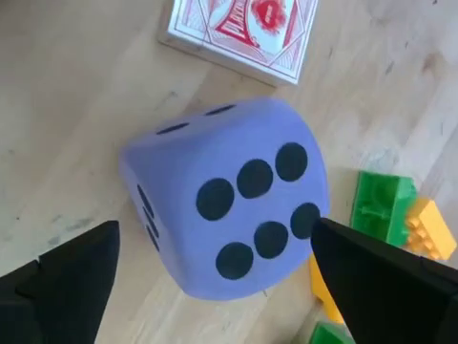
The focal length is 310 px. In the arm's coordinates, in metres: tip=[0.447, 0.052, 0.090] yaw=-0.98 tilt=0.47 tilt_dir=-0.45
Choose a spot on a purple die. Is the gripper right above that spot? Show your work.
Purple die: pixel (226, 225)
Going straight down, the gripper lands at: (200, 221)
Gap right in the image ≈ 0.011 m
Gap up in the image ≈ -0.003 m
Image right, in the arm's axes = (cos(yaw), sin(yaw)) = (cos(-0.98), sin(-0.98)) = (0.557, -0.830)
Image up, in the arm's axes = (-sin(yaw), cos(yaw)) = (0.830, 0.557)
Move = gap right × image right + gap up × image up = 0.011 × (0.557, -0.830) + (-0.003) × (0.830, 0.557) = (0.004, -0.011) m
Target = tip + move = (0.447, 0.052) + (0.004, -0.011) = (0.451, 0.041) m
Distance to move = √(0.004² + (-0.011)²) = 0.012 m
Lined up (within 0.02 m)? 0.012 < 0.02, so yes
